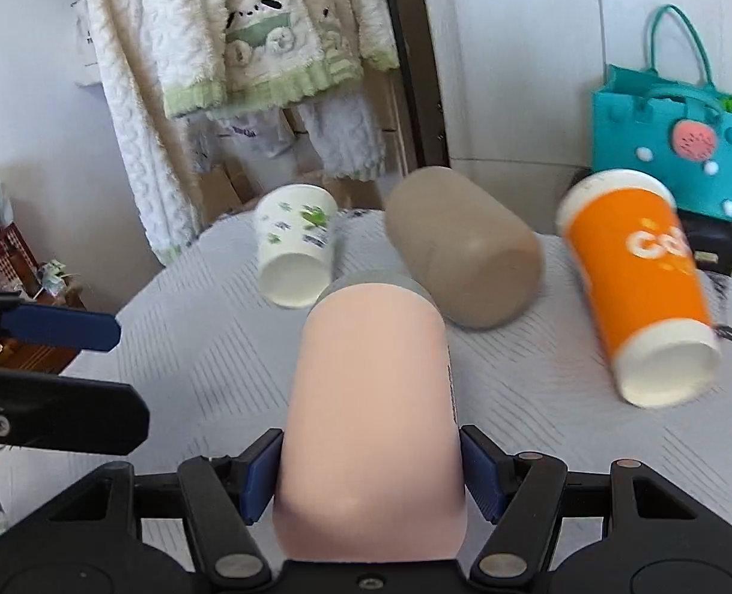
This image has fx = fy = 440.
Is the distance from the camera to point (263, 164) greater than the distance to point (471, 315)?
Yes
Checking: how far is point (574, 244) from my camera right now in meters? Leave out the unit.
0.262
Estimate, in the real 3D scene, the distance from point (540, 111) to point (354, 28). Report lengths in meters. Leave out the unit.
0.420
Determine whether point (206, 420) is positioned at a distance of less than 0.2 m from the camera.
No
Looking at this photo, what's the depth of point (540, 111) in meters? Leave out the unit.
0.819
I'd like to know which is nearer the camera: point (214, 134) or point (354, 28).
point (354, 28)
Measure how far point (471, 315) and point (574, 244) are from each other. Report lengths in meters. Leave out the unit.
0.083
